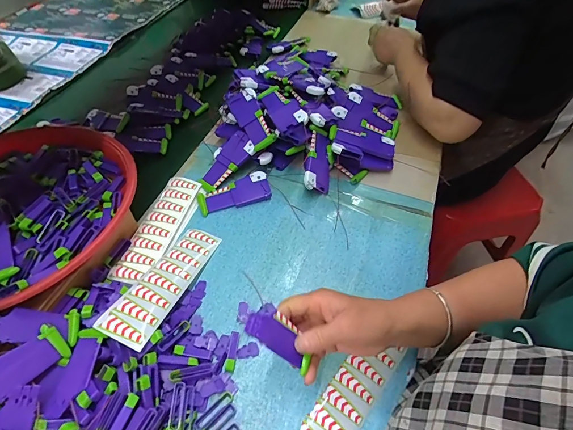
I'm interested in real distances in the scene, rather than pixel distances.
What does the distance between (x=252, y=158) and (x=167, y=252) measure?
212 mm

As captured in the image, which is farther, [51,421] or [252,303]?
[252,303]

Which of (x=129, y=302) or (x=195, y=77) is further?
(x=195, y=77)

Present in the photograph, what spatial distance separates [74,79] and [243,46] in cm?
42.2

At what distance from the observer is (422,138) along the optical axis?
0.662 metres

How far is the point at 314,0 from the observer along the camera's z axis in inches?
41.70

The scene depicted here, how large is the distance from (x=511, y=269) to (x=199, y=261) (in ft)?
1.290

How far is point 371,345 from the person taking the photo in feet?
1.103

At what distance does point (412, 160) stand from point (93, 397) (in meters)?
0.586

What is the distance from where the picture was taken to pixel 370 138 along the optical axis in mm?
604

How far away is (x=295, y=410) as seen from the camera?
37.5 cm

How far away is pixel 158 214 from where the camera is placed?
52.1cm

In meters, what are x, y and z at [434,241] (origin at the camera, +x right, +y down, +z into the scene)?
(0.419, 0.076, 0.951)

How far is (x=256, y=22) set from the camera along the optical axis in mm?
949

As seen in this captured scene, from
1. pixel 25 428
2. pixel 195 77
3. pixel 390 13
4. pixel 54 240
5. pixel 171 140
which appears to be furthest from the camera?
pixel 390 13

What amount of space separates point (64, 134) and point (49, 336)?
12.92 inches

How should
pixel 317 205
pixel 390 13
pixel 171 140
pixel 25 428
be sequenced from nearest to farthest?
pixel 25 428
pixel 317 205
pixel 171 140
pixel 390 13

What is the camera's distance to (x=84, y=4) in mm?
1083

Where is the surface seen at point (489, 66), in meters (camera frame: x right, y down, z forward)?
(0.381, -0.279, 0.631)

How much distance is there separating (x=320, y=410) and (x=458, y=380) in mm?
161

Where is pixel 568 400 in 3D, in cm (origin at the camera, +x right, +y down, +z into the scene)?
(17.3, 11.4, 20.7)

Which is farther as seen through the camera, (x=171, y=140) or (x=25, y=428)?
(x=171, y=140)

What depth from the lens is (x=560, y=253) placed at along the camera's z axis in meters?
0.370
